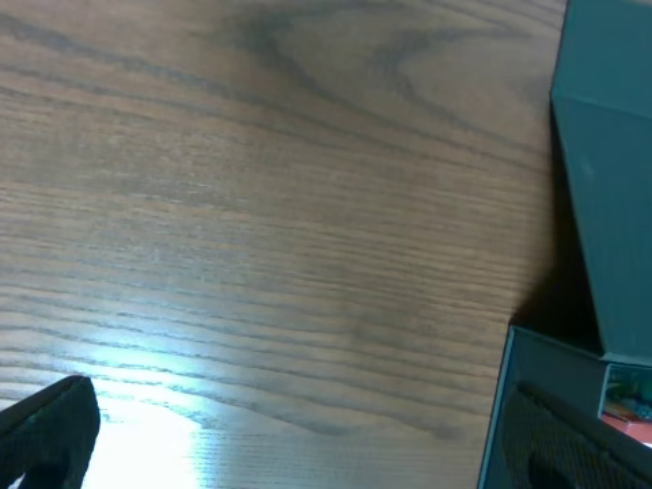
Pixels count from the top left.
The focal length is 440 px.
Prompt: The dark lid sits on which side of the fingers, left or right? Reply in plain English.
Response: The lateral correction needed for the dark lid is to the right.

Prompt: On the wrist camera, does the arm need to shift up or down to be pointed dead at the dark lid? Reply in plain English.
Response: To point straight at the dark lid, the robot's hand shifts in its camera picture up.

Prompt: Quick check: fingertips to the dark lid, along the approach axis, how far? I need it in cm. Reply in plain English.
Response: Looking down the gripper's axis, the fingertips are behind the dark lid by 27.0 centimetres.

